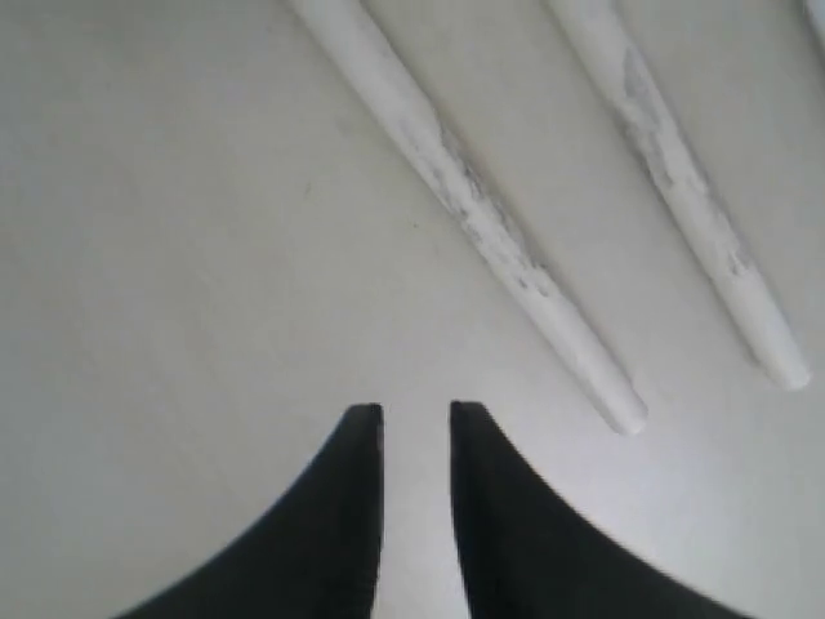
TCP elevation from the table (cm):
7.3
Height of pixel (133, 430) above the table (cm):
0.0
